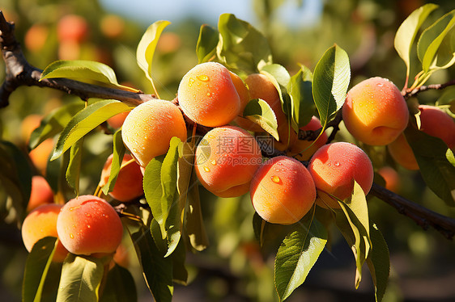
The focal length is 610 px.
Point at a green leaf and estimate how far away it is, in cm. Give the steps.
Position in the image: (84, 73)
Endpoints: (47, 66), (138, 90)
Apparent span = √((138 - 47)² + (90 - 66)²) = 94 px
Real span ≈ 6.8 cm
Distance from the camera = focal length × real span / apparent span = 610 × 6.8 / 94 = 44.1 cm
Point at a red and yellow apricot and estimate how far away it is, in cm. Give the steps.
Position in the image: (274, 102)
Endpoints: (254, 73), (291, 145)
Apparent span = √((291 - 254)² + (145 - 73)²) = 81 px
Real span ≈ 5.9 cm
Distance from the camera = focal length × real span / apparent span = 610 × 5.9 / 81 = 44.4 cm
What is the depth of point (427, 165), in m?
0.457
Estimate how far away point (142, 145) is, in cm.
39.3
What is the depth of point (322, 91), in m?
0.419
